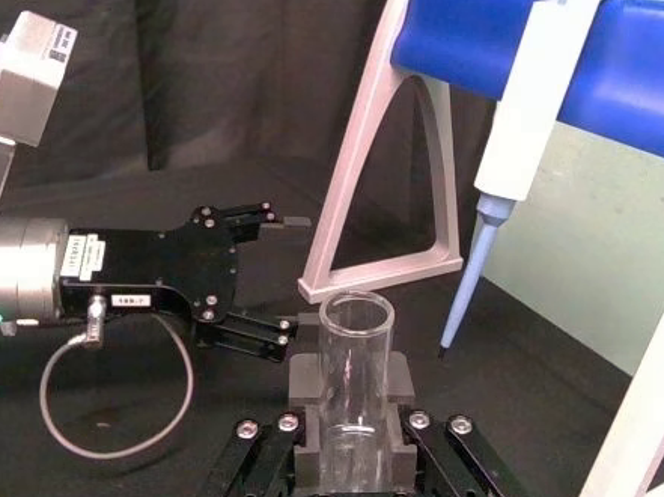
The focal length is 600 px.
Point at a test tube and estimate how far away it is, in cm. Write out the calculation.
Position in the image: (356, 317)
Endpoints: (322, 391), (386, 391)
Span in pixels = 386 - 322 = 64 px
Actual span ≈ 1.5 cm
Depth = focal length · actual span / span in pixels = 600 · 1.5 / 64 = 14.1 cm
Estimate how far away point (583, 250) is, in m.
0.804
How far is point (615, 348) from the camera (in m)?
0.785
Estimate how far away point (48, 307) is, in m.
0.316
